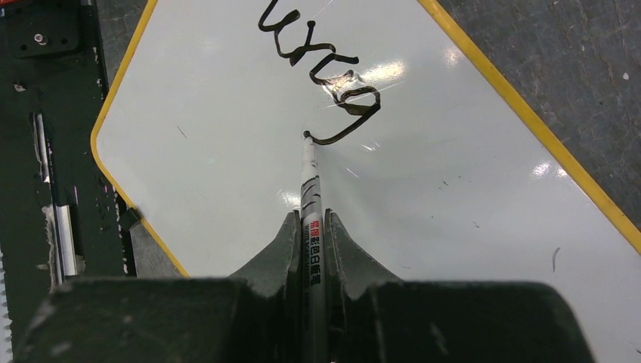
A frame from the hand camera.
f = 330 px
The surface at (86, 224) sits 32 centimetres from the camera.
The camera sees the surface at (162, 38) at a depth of 21 centimetres.
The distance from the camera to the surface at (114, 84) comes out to 25 centimetres.
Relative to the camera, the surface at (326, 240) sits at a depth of 11 centimetres.
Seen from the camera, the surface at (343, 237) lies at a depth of 11 centimetres.
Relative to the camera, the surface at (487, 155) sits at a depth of 15 centimetres.
